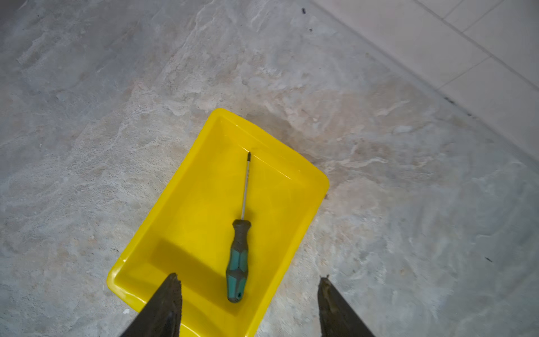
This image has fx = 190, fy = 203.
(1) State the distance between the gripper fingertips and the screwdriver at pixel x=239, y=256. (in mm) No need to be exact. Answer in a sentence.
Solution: The straight-line distance between the gripper tips and the screwdriver at pixel x=239, y=256 is 195 mm.
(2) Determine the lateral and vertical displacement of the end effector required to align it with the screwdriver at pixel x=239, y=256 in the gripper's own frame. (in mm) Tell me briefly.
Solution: Shift 31 mm left and 135 mm down.
